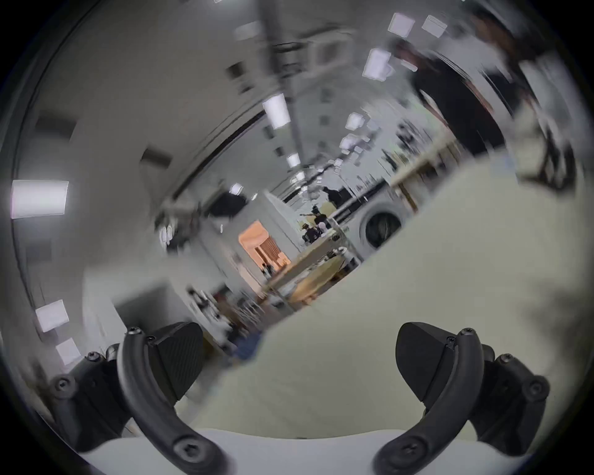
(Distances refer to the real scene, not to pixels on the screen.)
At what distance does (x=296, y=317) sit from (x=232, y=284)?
5687 millimetres

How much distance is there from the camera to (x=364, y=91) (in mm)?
4864

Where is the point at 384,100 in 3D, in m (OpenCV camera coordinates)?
(3.286, -5.179, 4.784)

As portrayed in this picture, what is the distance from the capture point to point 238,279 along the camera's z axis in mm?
5900

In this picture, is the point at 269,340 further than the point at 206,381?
No

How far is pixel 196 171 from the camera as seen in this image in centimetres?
361.9

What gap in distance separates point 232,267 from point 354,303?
5.919 m

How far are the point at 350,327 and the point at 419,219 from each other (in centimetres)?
61.1

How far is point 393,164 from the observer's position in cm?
569.4

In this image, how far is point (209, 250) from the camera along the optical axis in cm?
595.3

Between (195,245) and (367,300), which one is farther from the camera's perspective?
(195,245)

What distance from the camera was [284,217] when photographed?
6414 mm

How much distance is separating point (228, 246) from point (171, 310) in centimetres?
317.3

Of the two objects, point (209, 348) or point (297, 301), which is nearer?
point (297, 301)

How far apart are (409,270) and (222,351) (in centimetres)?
478.3

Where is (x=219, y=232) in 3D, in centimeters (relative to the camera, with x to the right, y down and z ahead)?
(-307.8, -22.8, 658.5)

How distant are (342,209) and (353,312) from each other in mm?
995

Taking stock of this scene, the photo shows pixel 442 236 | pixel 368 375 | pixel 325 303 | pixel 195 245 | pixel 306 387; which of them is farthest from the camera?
pixel 195 245

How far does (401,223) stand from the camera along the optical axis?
135.1cm

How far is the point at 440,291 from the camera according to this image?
1.005ft

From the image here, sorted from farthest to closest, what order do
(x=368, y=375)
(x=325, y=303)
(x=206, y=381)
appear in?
(x=206, y=381) → (x=325, y=303) → (x=368, y=375)

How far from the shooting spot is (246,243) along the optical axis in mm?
6839

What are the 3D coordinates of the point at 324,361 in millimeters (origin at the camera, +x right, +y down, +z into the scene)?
(76, 346, 412)
